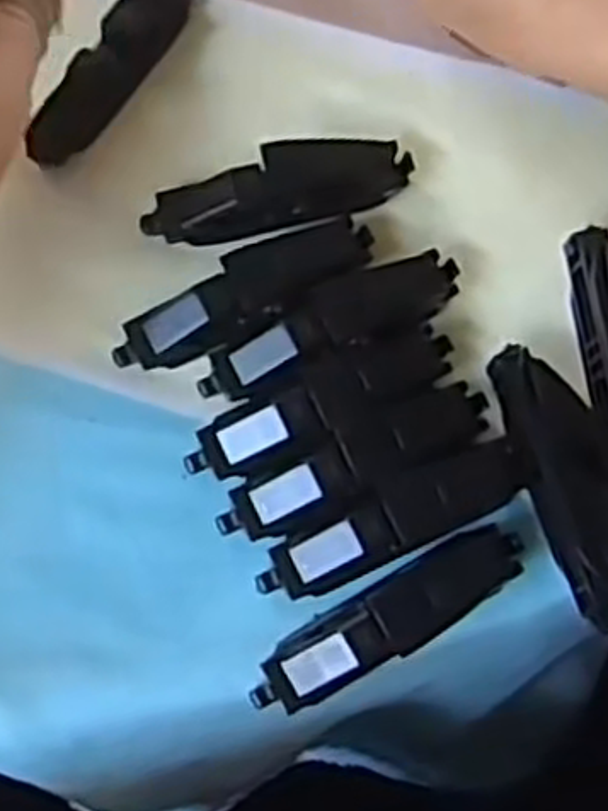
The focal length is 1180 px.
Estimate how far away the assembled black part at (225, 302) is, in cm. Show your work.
Endpoints: (121, 368), (352, 221)
True span: about 7.9 cm
Span in pixels = sqrt((352 - 121)^2 + (368 - 221)^2) = 274 px
Distance = focal length * true span / span in pixels = 1180 * 7.9 / 274 = 34.0 cm
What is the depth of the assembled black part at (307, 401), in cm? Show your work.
Endpoints: (192, 473), (443, 335)
True span: about 8.1 cm
Span in pixels = sqrt((443 - 192)^2 + (473 - 335)^2) = 286 px
Distance = focal length * true span / span in pixels = 1180 * 8.1 / 286 = 33.4 cm
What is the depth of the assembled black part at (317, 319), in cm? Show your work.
Endpoints: (199, 383), (458, 272)
True span: about 8.2 cm
Span in pixels = sqrt((458 - 199)^2 + (383 - 272)^2) = 282 px
Distance = focal length * true span / span in pixels = 1180 * 8.2 / 282 = 34.3 cm
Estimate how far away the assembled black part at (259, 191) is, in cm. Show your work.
Endpoints: (139, 222), (411, 157)
True span: about 8.3 cm
Span in pixels = sqrt((411 - 139)^2 + (222 - 157)^2) = 280 px
Distance = focal length * true span / span in pixels = 1180 * 8.3 / 280 = 35.0 cm
